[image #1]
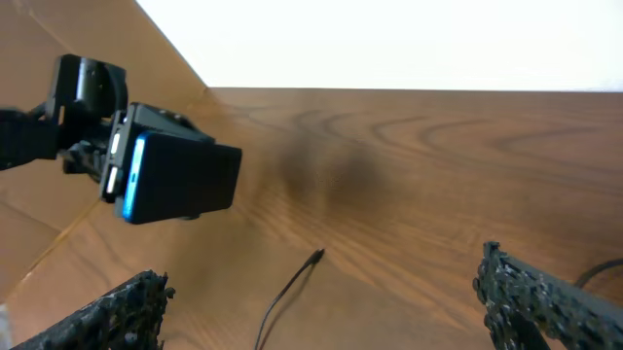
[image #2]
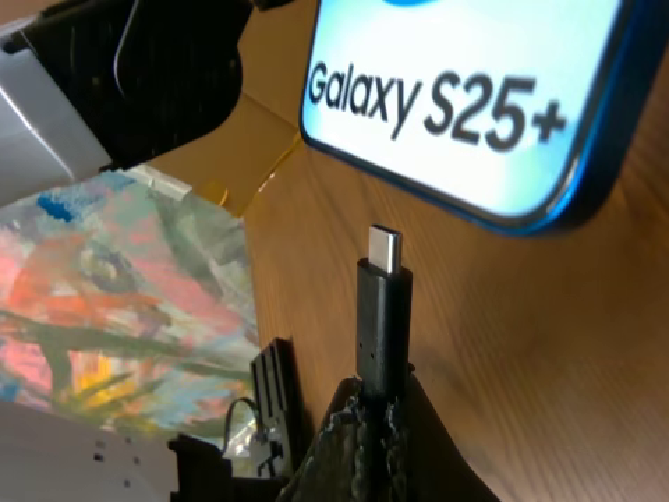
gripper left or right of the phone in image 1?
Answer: right
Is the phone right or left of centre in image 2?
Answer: right
